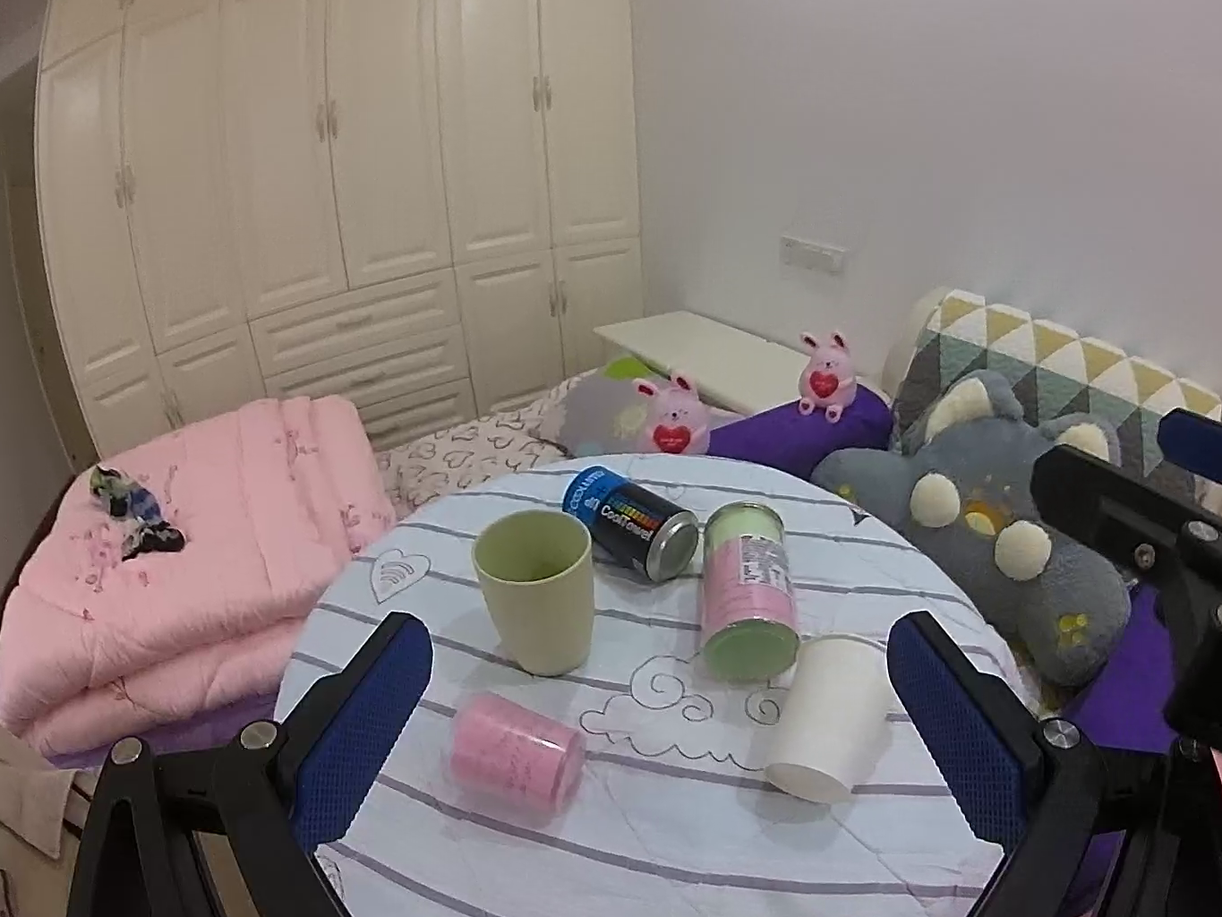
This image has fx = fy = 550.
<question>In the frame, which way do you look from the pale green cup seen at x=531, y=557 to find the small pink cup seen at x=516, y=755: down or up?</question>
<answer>down</answer>
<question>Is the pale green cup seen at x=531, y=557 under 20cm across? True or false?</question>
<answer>True.</answer>
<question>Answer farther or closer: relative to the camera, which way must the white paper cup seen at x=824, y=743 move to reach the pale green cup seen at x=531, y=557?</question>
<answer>farther</answer>
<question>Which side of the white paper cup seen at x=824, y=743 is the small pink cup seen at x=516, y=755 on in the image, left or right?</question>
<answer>left</answer>
